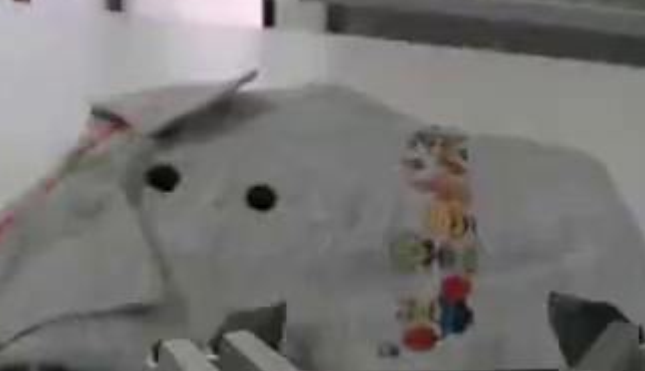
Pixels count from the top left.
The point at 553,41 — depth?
1367 millimetres.
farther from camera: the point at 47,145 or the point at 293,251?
The point at 47,145.
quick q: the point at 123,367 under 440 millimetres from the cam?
Yes.
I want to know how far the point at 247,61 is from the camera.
492 millimetres.
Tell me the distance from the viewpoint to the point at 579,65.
514 millimetres.
